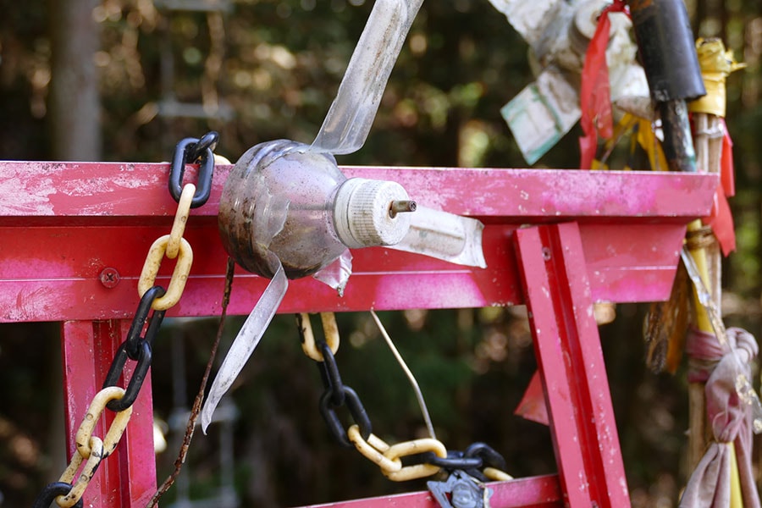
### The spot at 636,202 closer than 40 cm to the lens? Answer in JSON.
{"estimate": false}

